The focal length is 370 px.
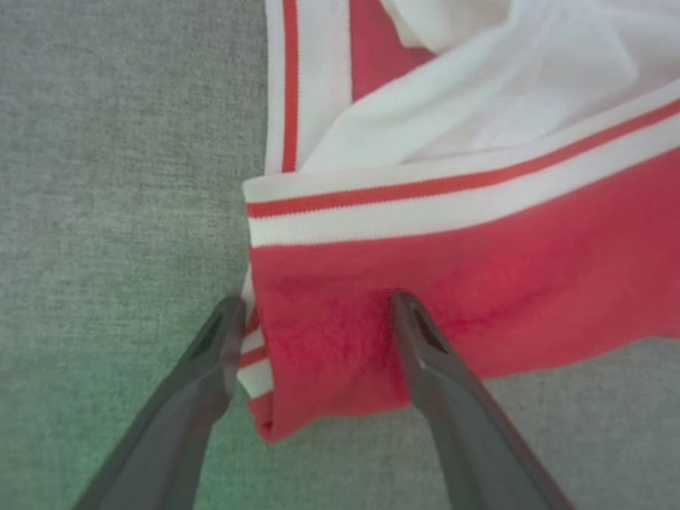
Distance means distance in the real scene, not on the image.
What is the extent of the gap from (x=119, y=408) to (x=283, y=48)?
11.0 centimetres

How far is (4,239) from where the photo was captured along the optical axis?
0.094 m

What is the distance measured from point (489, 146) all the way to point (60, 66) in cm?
12.8

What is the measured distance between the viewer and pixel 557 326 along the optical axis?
0.120 meters

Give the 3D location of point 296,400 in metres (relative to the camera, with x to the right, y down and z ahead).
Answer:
(-0.012, 0.039, 0.102)

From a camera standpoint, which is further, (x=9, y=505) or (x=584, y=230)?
(x=584, y=230)

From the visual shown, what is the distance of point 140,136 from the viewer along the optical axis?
101mm

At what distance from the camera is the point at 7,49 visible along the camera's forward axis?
3.77 inches

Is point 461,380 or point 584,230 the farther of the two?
point 584,230

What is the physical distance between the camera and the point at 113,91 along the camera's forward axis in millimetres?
100

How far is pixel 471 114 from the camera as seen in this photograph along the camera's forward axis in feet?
0.370

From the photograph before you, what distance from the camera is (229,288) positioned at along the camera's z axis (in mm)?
104

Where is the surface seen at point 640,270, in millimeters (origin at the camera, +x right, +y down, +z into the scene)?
(98, 5, 124)

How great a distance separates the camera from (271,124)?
0.106 m

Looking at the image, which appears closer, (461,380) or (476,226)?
(461,380)

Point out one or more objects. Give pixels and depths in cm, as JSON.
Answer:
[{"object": "garment", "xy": [523, 268], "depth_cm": 12.3}]

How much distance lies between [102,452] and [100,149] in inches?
3.25

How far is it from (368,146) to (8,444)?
12.7 centimetres
